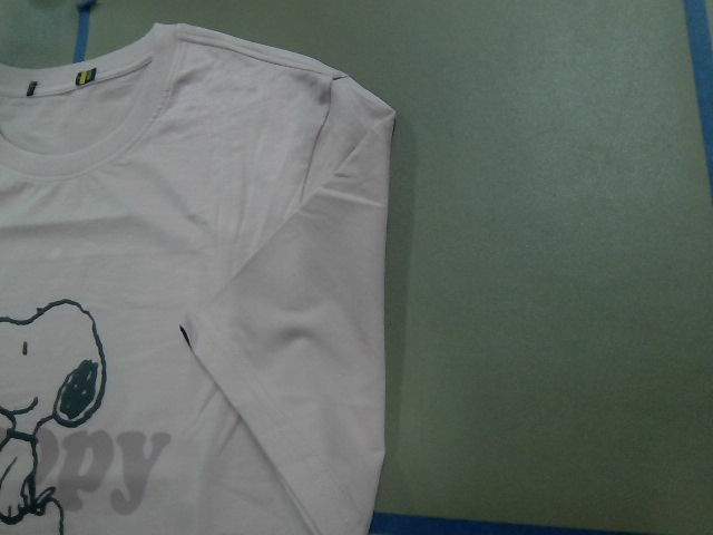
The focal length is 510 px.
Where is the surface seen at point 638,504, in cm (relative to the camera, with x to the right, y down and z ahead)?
(12.3, 10.4, 22.4)

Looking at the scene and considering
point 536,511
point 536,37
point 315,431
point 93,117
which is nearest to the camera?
point 536,511

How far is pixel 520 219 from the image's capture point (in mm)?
268

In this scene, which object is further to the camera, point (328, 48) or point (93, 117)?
point (93, 117)

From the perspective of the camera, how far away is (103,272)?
33.0 cm

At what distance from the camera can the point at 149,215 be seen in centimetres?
33.0

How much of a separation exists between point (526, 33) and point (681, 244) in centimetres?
14.3

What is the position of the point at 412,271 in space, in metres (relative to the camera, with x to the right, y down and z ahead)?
(0.029, 0.003, 0.277)

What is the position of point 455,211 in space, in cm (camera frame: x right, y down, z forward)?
(5.3, -3.0, 27.8)

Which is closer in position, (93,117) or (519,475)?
(519,475)

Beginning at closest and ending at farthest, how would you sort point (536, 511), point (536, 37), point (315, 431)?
point (536, 511), point (315, 431), point (536, 37)

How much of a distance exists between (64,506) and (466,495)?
23.0cm

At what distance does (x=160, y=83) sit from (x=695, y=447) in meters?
0.373

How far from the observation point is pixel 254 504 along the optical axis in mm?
268

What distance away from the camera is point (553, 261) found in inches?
10.18

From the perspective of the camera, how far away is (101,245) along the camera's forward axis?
33.4 cm

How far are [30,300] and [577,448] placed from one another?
33.9 cm

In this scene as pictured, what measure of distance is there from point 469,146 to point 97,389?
0.261 m

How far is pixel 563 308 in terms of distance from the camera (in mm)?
252

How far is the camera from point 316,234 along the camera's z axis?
293 millimetres

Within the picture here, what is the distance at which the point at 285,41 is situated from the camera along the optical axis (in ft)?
1.102

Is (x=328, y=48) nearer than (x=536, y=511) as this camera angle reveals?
No

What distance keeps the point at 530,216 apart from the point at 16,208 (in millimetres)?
344
